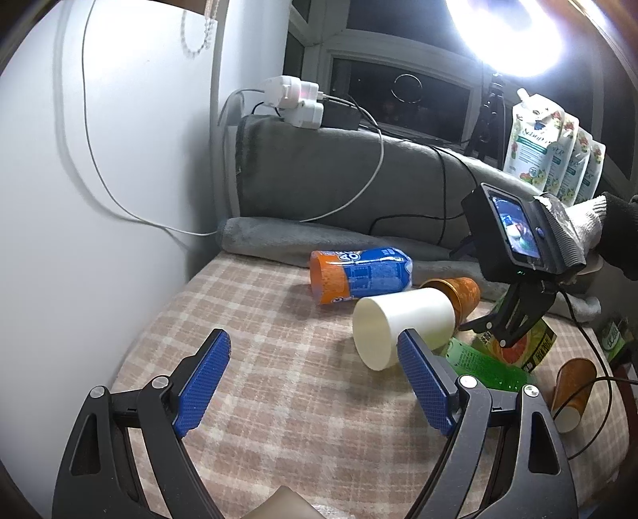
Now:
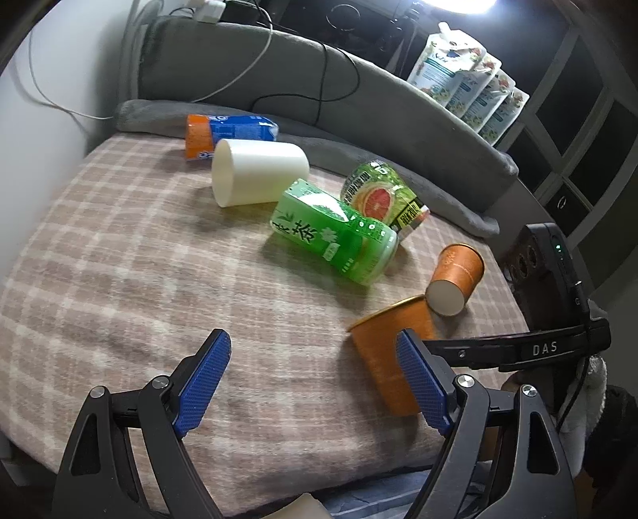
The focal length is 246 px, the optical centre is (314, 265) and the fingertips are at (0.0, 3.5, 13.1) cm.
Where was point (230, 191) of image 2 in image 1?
[388, 357]
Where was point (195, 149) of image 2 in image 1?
[329, 295]
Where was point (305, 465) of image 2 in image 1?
out of view
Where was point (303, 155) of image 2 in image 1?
[448, 301]
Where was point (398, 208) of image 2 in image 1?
[533, 345]
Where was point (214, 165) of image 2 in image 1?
[354, 315]
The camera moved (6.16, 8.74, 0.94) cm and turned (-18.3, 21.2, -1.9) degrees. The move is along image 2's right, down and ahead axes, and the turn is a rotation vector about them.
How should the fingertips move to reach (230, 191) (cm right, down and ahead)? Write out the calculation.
Same point in image 1: (388, 357)
Lens distortion: too large to triangulate
Depth ≈ 21.7 cm
Right of the camera ≈ -8.0 cm
Down from the camera ≈ -7.0 cm
Offset = (right, down, depth) - fingertips = (-8.0, -7.0, 21.7) - (0.0, 3.5, 13.1) = (-8.0, -10.5, 8.6) cm
Between the fingers? no
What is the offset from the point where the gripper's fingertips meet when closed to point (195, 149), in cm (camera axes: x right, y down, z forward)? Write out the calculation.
Same point in image 1: (329, 295)
Lens distortion: too large to triangulate
Depth ≈ 24.8 cm
Right of the camera ≈ -14.4 cm
Down from the camera ≈ -14.1 cm
Offset = (right, down, depth) - fingertips = (-14.4, -14.1, 24.8) - (0.0, 3.5, 13.1) = (-14.4, -17.6, 11.7) cm
Between the fingers? no
